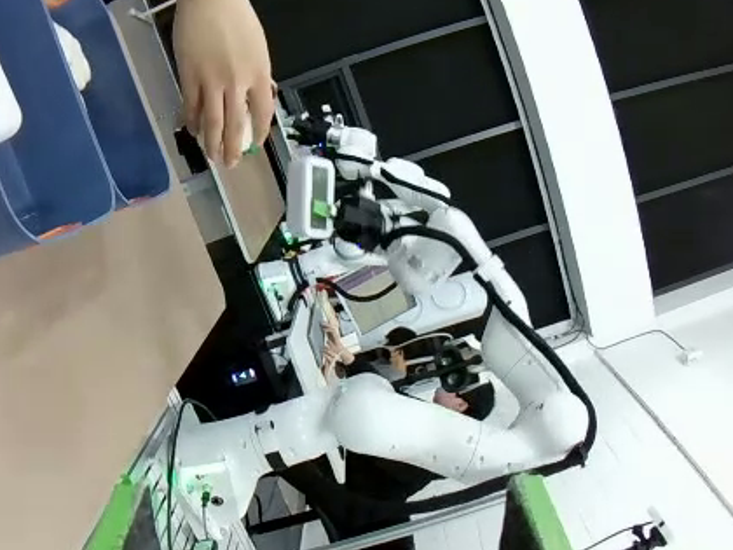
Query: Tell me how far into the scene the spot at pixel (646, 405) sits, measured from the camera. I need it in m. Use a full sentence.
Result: The spot at pixel (646, 405) has a depth from the camera of 3.463 m.
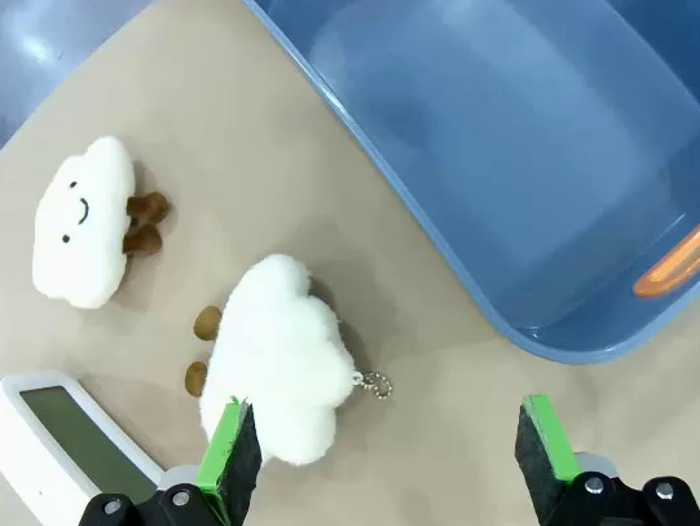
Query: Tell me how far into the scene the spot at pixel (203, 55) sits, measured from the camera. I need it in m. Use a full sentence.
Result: The spot at pixel (203, 55) has a depth from the camera of 0.286 m.
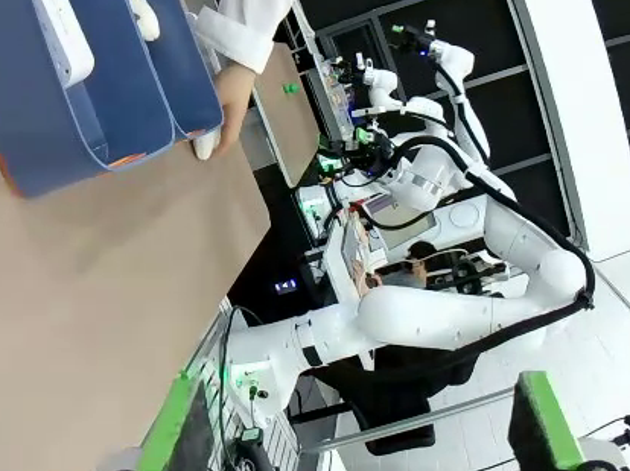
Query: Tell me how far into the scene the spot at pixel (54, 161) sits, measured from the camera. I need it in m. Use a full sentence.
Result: The spot at pixel (54, 161) has a depth from the camera of 0.418 m.
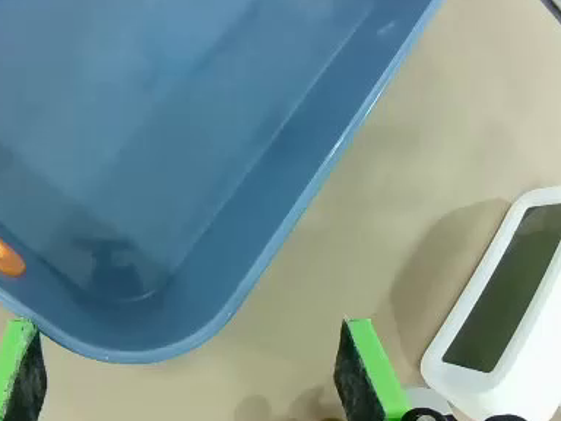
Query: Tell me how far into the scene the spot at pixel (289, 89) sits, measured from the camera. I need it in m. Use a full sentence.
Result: The spot at pixel (289, 89) has a depth from the camera of 0.260 m.
